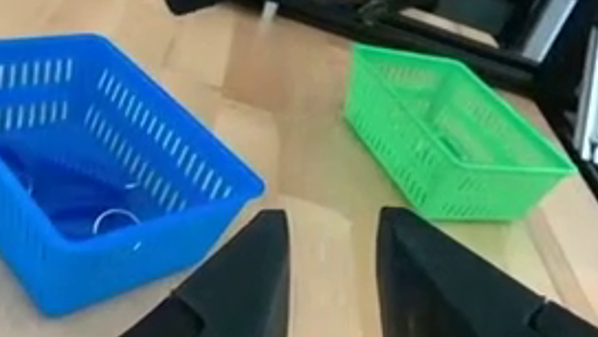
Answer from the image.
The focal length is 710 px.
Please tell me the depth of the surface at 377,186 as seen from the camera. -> Approx. 51.9 cm.
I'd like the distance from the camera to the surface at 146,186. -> Approx. 40.7 cm.
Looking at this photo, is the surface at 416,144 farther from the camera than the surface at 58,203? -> Yes.
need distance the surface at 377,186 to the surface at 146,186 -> Approx. 18.2 cm.
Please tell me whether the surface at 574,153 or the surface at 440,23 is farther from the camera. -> The surface at 440,23.
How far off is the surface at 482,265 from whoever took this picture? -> Approx. 8.4 cm.
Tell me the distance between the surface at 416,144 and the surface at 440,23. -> Approx. 43.2 cm.
